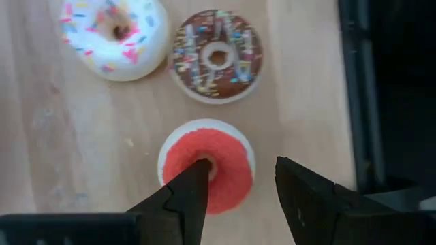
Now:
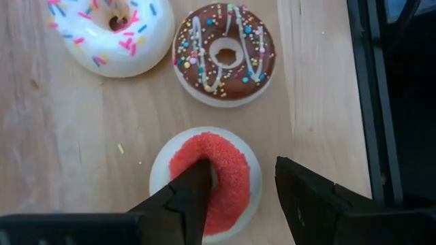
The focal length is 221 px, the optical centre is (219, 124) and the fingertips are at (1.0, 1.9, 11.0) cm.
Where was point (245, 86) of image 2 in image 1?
[234, 86]
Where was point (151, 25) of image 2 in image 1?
[149, 36]
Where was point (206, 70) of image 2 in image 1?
[199, 73]
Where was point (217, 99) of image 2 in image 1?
[211, 98]
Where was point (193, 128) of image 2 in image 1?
[192, 122]
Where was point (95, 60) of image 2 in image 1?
[103, 69]
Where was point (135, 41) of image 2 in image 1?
[136, 51]
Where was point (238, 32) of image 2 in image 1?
[227, 37]
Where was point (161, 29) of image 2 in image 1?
[158, 39]
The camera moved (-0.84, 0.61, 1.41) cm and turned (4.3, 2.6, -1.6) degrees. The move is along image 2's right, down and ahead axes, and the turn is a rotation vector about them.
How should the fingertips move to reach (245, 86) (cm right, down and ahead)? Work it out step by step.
Match in image 1: (234, 86)
Lens distortion: small
Without the rotation = (234, 86) rotated by (-4.3, -2.6, 1.6) degrees = (225, 103)
Shift in x = 225 - 245 = -20 px
Pixels from centre = 225 - 219 = 6 px
Depth = (focal length * move right - pixels from centre * move ahead) / shift = (221 * (-0.84) - 6 * 1.41) / (-20) = (-185.64 - 8.46) / (-20) = -194.1 / (-20) = 9.7 cm
Right of the camera = (x - centre x) * depth / focal length = (245 - 219) * 9.7 / 221 = 1.1 cm
Down from the camera = (y - centre y) * depth / focal length = (86 - 124) * 9.7 / 221 = -1.7 cm
Offset = (right, down, depth) - fingertips = (1.1, -1.7, 9.7) - (1.0, 1.9, 11.0) = (0.1, -3.6, -1.3) cm
Would closing now pinch that exact spot? no
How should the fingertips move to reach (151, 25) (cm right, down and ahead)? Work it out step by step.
Match in image 1: (149, 36)
Lens distortion: small
Without the rotation = (149, 36) rotated by (-4.3, -2.6, 1.6) degrees = (142, 52)
Shift in y = 52 - 25 = 27 px
Pixels from centre = 52 - 124 = -72 px
Depth = (focal length * move down - pixels from centre * move ahead) / shift = (221 * 0.61 - (-72) * 1.41) / 27 = (134.81 - (-101.52)) / 27 = 236.33 / 27 = 8.8 cm
Right of the camera = (x - centre x) * depth / focal length = (151 - 219) * 8.8 / 221 = -2.7 cm
Down from the camera = (y - centre y) * depth / focal length = (25 - 124) * 8.8 / 221 = -3.9 cm
Offset = (right, down, depth) - fingertips = (-2.7, -3.9, 8.8) - (1.0, 1.9, 11.0) = (-3.7, -5.8, -2.2) cm
Would closing now pinch that exact spot? no
